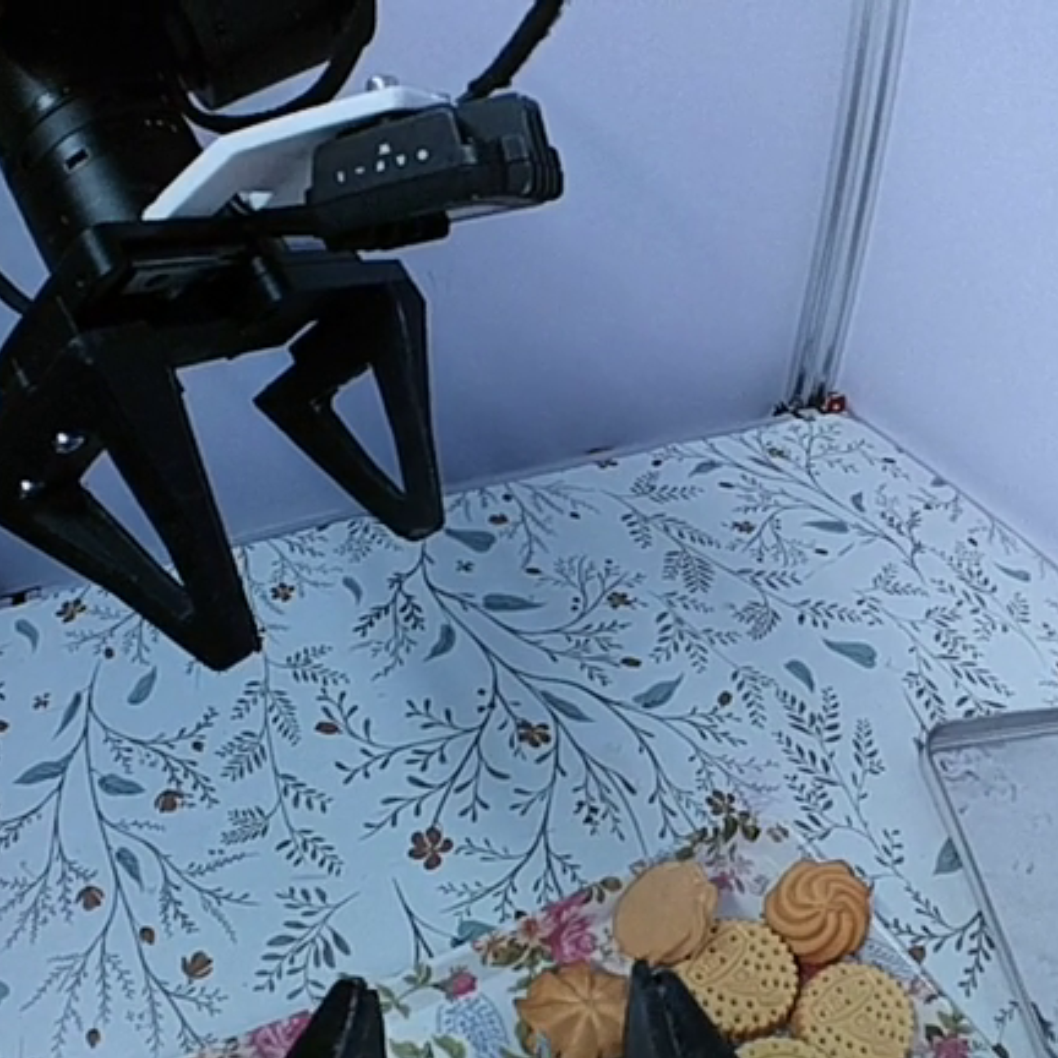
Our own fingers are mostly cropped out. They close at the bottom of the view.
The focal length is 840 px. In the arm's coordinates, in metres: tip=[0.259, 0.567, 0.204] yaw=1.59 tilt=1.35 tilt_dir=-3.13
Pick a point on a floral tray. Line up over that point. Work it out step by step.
Floral tray: pixel (446, 1010)
Going straight down, the gripper lands: below the picture
Gap right in the picture ≈ -0.015 m
Gap up in the picture ≈ 0.078 m
Picture right, in the arm's axes = (cos(yaw), sin(yaw)) = (cos(1.59), sin(1.59)) = (-0.019, 1.000)
Picture up, in the arm's axes = (-sin(yaw), cos(yaw)) = (-1.000, -0.019)
Move = gap right · picture right + gap up · picture up = -0.015 · (-0.019, 1.000) + 0.078 · (-1.000, -0.019) = (-0.078, -0.016) m
Goal = tip + move = (0.259, 0.567) + (-0.078, -0.016) = (0.181, 0.551) m
Distance to move = √((-0.078)² + (-0.016)²) = 0.080 m
Lined up to begin with (within 0.02 m)? 0.080 ≥ 0.02, so no
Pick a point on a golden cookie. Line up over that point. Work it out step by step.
Golden cookie: pixel (853, 1015)
Going straight down, the gripper lands: below the picture
Gap right in the picture ≈ 0.129 m
Gap up in the picture ≈ 0.062 m
Picture right, in the arm's axes = (cos(yaw), sin(yaw)) = (cos(1.59), sin(1.59)) = (-0.019, 1.000)
Picture up, in the arm's axes = (-sin(yaw), cos(yaw)) = (-1.000, -0.019)
Move = gap right · picture right + gap up · picture up = 0.129 · (-0.019, 1.000) + 0.062 · (-1.000, -0.019) = (-0.064, 0.128) m
Goal = tip + move = (0.259, 0.567) + (-0.064, 0.128) = (0.195, 0.695) m
Distance to move = √((-0.064)² + 0.128²) = 0.143 m
Lined up to begin with (within 0.02 m)? 0.143 ≥ 0.02, so no
